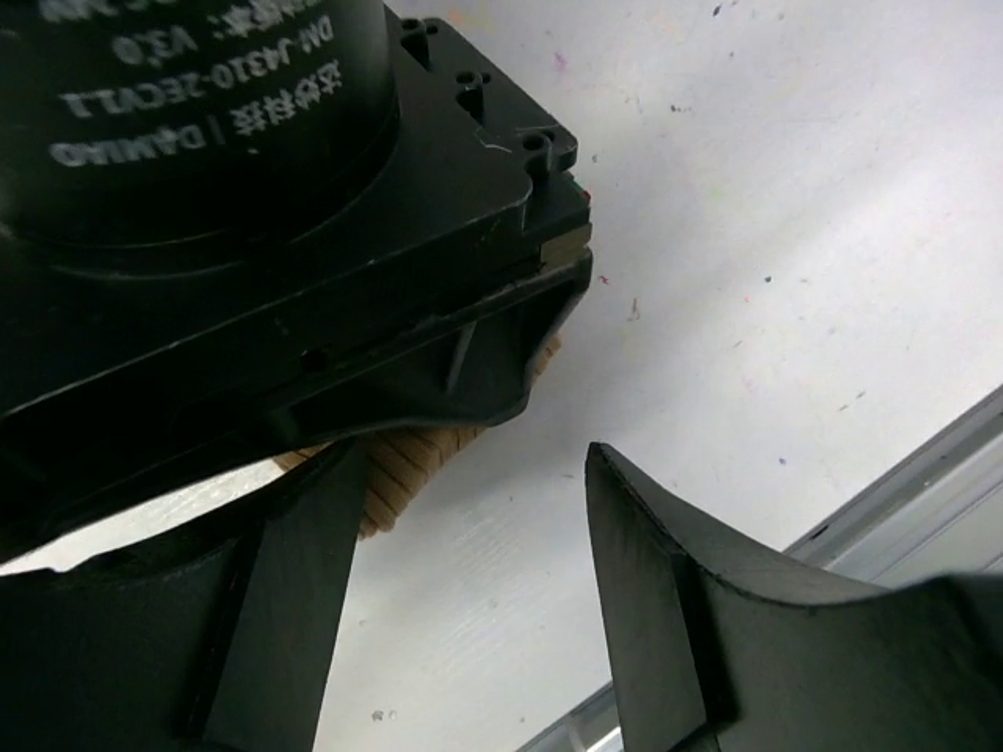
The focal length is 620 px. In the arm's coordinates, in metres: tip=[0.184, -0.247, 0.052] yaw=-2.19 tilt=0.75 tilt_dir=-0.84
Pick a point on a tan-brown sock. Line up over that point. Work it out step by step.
Tan-brown sock: pixel (405, 455)
Going straight down, the gripper lands at: (468, 441)
Offset right in the image ≈ -0.016 m
Offset up in the image ≈ -0.004 m
Image right, in the arm's axes = (cos(yaw), sin(yaw)) = (cos(-2.19), sin(-2.19)) = (-0.580, -0.814)
Image up, in the arm's axes = (-sin(yaw), cos(yaw)) = (0.814, -0.580)
Move = offset right × image right + offset up × image up = -0.016 × (-0.580, -0.814) + (-0.004) × (0.814, -0.580) = (0.006, 0.015) m
New position = tip + move = (0.184, -0.247) + (0.006, 0.015) = (0.190, -0.232) m
Length of the move = √(0.006² + 0.015²) = 0.016 m
Lined up already (within 0.02 m)? 0.016 < 0.02, so yes
